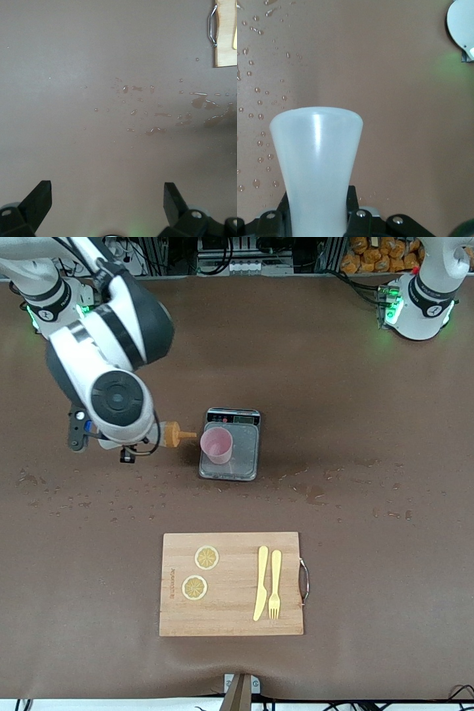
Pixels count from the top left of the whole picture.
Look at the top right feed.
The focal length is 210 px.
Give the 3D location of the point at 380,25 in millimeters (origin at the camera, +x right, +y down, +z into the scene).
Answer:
(55, -213, 485)

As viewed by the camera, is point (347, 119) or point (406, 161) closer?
point (347, 119)

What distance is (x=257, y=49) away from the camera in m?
0.375

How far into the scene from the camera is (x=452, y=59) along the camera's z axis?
558mm

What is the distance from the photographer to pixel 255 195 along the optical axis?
0.346 metres

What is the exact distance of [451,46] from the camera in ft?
1.845

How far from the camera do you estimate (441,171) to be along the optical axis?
0.506 meters

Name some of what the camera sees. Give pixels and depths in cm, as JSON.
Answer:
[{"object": "sauce bottle", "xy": [317, 167], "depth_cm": 12.5}]

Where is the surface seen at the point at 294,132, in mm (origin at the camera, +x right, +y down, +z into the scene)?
(-39, 9, 130)

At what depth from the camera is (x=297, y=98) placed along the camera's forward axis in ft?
1.292

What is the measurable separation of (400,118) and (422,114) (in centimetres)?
6.3

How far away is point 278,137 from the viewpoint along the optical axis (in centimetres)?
13.6

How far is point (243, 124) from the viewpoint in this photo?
35.2cm

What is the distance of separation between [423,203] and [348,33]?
407 mm

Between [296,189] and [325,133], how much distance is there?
39 mm

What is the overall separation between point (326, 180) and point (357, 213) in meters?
0.026

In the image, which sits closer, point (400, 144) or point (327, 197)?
point (327, 197)

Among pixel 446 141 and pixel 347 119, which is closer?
pixel 347 119
